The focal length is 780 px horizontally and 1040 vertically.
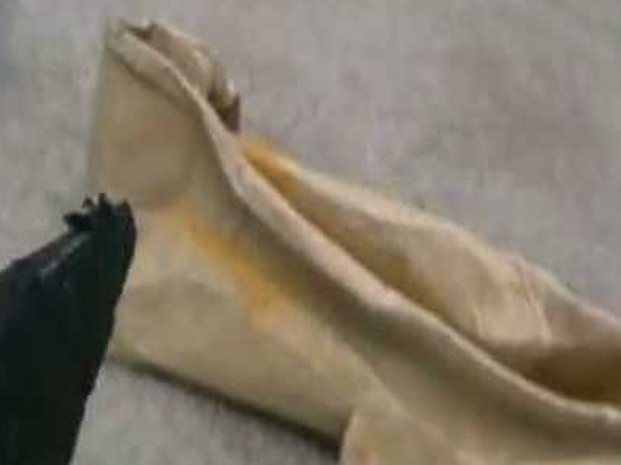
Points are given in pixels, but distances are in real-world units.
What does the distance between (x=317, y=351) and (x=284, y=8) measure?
0.881 ft

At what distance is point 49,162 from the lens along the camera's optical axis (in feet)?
0.998

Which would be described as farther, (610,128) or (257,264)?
(610,128)

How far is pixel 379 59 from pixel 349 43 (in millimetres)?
19

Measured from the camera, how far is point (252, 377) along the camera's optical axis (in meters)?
0.235

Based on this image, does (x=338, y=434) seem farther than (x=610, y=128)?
No

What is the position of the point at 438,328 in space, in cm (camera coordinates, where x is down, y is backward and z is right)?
(2.0, -21.3, 3.6)

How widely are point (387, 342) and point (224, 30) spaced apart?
23.5 centimetres

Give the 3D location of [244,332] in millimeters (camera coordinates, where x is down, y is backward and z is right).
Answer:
(23, -234, -19)

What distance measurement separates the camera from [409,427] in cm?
22.1

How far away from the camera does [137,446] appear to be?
8.91 inches

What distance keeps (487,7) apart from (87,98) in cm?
33.9

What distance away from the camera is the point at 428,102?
435 millimetres

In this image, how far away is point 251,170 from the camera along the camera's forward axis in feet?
0.757

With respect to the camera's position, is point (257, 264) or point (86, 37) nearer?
point (257, 264)

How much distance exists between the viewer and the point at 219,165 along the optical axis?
23.3cm

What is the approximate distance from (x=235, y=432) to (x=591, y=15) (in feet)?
1.718

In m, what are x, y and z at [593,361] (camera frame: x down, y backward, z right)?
(0.028, -0.215, 0.082)

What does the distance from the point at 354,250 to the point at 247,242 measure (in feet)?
0.105

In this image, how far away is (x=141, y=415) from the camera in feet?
0.769

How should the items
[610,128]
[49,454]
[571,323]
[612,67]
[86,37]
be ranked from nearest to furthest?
[49,454] → [571,323] → [86,37] → [610,128] → [612,67]

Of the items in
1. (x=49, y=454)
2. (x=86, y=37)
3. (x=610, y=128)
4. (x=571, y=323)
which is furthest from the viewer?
(x=610, y=128)

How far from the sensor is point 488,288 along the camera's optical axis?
224mm
